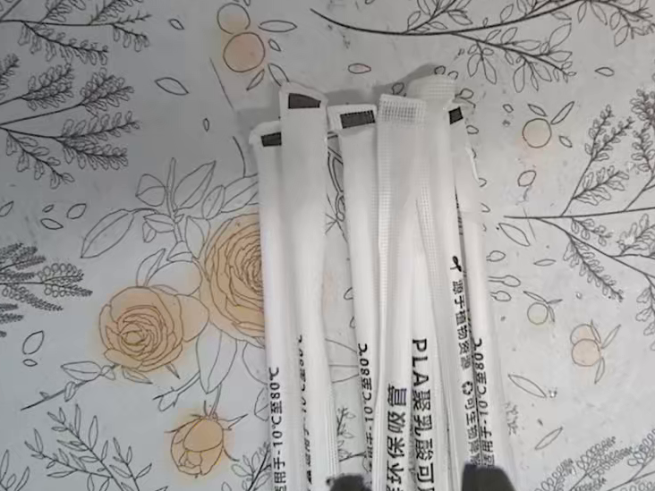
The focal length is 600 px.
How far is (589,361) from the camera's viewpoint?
19.5cm

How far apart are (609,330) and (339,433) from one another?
9.2cm

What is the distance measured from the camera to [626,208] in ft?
0.600

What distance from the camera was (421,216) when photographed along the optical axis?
7.17 inches

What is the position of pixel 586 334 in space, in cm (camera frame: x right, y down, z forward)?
(8.5, 2.7, 19.3)

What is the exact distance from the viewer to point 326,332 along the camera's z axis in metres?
0.195

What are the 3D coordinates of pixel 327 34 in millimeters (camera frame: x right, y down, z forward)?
(1, -61, 181)

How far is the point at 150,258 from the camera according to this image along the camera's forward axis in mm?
202

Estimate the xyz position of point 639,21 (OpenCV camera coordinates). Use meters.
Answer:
(0.097, -0.065, 0.170)

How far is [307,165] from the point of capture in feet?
0.603

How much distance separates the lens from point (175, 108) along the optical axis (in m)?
0.191

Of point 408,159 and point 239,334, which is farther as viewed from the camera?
point 239,334

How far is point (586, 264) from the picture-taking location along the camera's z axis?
18.8 centimetres

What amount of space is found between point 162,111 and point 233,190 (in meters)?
0.031

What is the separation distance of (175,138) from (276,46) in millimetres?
41

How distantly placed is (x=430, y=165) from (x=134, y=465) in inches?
5.21

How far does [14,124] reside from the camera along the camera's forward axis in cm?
19.7

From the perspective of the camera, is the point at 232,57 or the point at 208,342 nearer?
the point at 232,57

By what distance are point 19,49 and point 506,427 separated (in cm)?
18.8
